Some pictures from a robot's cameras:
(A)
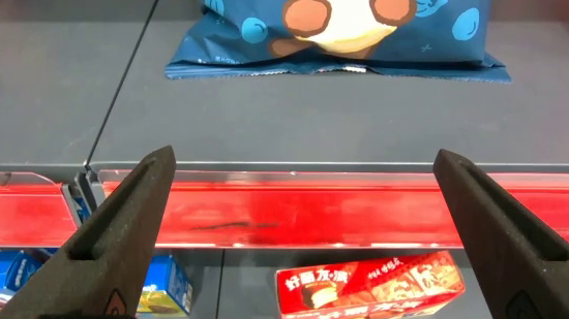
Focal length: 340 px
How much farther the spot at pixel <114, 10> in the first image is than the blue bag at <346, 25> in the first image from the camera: 0.075m.
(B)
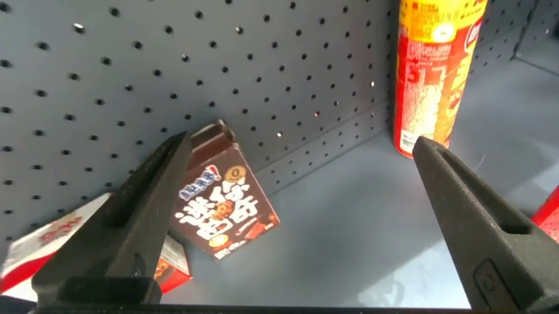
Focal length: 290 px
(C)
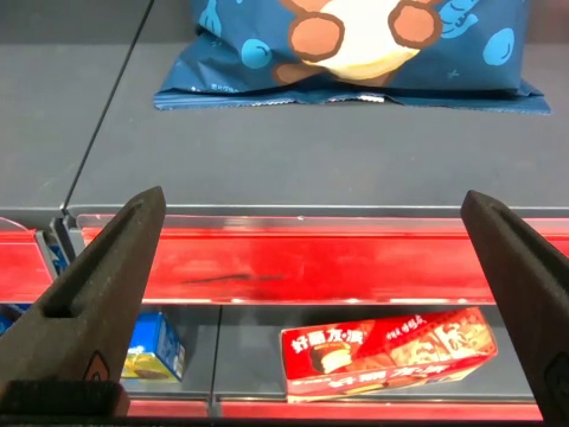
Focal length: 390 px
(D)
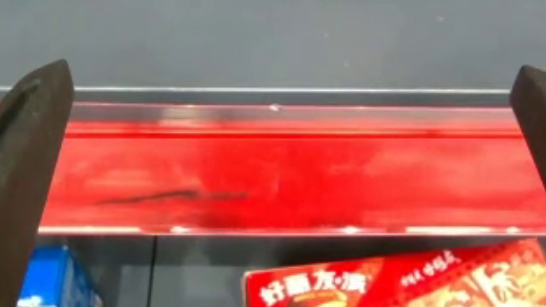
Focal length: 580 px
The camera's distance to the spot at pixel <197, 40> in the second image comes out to 0.235m.
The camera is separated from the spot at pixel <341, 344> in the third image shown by 0.435m.
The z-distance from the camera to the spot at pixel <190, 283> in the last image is 0.555m.
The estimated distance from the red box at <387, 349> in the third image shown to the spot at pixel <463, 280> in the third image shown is 0.279m.
